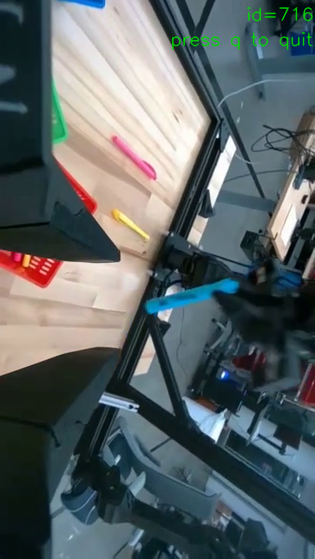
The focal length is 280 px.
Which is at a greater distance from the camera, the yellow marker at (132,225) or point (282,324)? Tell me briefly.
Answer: Looks like the yellow marker at (132,225).
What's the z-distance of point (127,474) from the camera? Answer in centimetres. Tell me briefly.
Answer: Point (127,474) sits about 160.3 cm away.
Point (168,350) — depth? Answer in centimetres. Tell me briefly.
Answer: Somewhere near 299.7 cm.
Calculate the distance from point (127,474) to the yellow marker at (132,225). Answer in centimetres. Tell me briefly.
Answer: My estimate is 158.5 cm.
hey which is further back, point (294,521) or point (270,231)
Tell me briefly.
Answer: I'd go with point (270,231).
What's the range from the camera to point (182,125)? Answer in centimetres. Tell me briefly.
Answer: Roughly 63.0 cm from the viewpoint.
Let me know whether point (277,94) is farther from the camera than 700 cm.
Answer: No.
